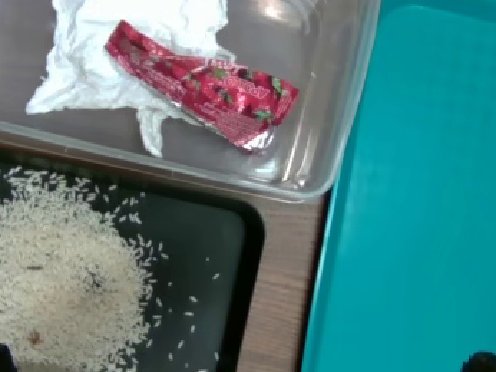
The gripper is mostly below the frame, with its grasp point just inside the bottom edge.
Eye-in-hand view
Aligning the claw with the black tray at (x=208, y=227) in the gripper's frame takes 2.6 centimeters to the left and 10.9 centimeters down.
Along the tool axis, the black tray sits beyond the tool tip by 25.9 centimeters.
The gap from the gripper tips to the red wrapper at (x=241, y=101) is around 26.6 centimeters.
